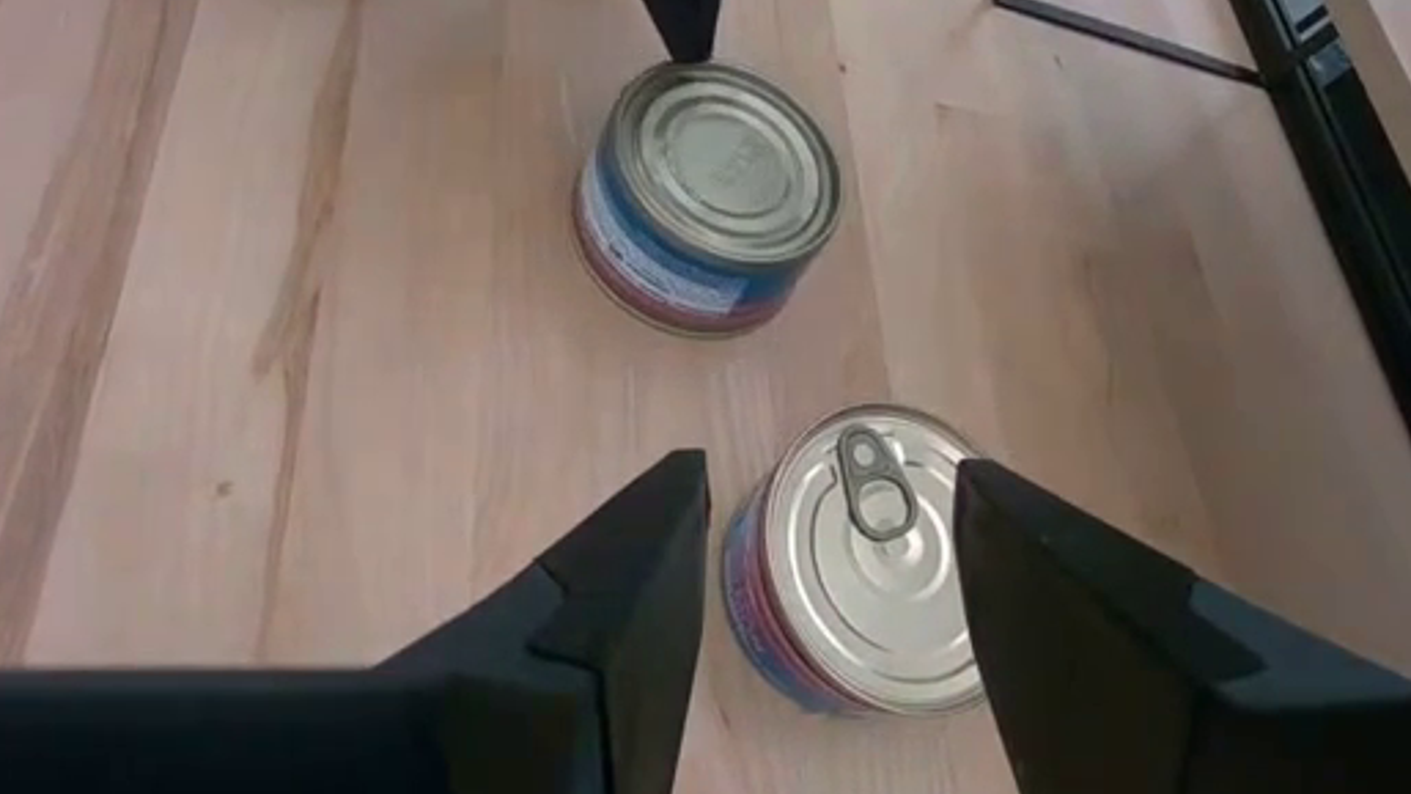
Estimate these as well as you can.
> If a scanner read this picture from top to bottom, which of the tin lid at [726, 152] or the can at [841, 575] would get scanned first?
The tin lid
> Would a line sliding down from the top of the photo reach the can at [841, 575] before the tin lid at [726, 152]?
No
